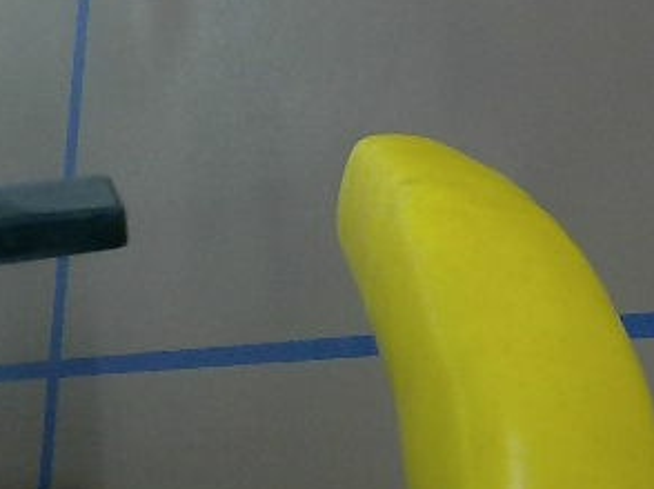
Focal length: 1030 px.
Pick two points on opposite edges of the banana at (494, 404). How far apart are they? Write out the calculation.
Physical size ≈ 3.5 cm
Endpoints: (399, 421), (644, 378)
Size in the image = √((644 − 399)² + (421 − 378)²) = 249 px
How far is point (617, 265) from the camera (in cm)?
42.0
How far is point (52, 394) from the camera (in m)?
0.59
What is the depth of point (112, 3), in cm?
64.1
